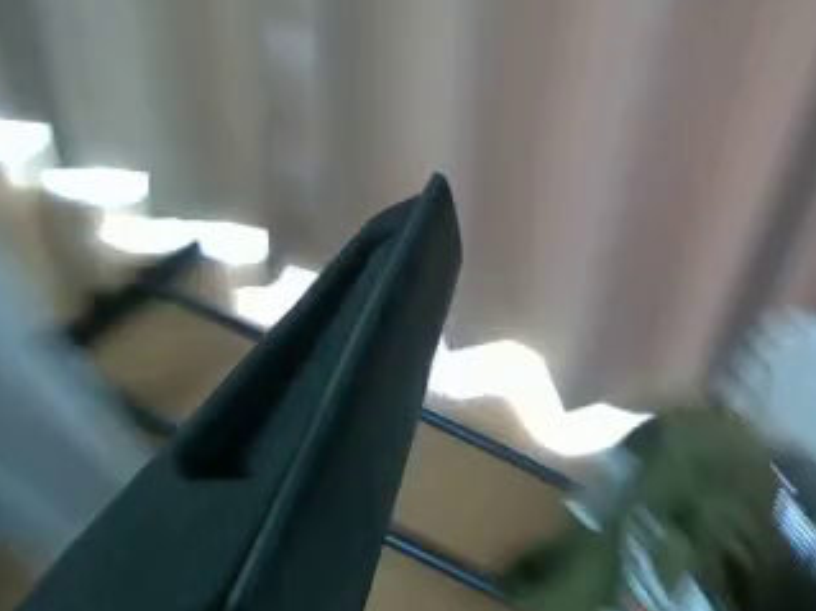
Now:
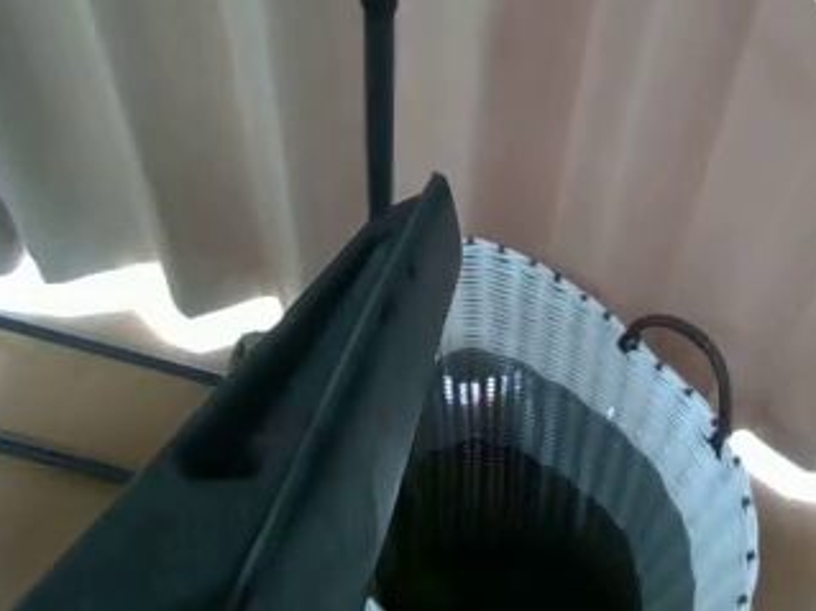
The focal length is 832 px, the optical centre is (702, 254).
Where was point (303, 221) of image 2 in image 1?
[589, 279]
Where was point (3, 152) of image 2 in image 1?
[319, 168]
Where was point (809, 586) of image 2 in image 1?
out of view
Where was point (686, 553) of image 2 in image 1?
out of view
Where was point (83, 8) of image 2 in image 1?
[447, 28]
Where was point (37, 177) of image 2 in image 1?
[342, 198]
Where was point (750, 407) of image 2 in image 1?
out of view
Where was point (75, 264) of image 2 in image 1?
hidden
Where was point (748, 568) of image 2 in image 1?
out of view
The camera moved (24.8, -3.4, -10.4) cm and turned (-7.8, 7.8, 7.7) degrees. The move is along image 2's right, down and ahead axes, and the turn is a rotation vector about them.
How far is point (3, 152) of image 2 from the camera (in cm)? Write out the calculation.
Match in image 1: (319, 168)
Lens distortion: too large to triangulate
Depth ≈ 98.3 cm
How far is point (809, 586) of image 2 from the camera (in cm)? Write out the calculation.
Match in image 1: out of view, so can't triangulate
Depth ≈ 112.6 cm
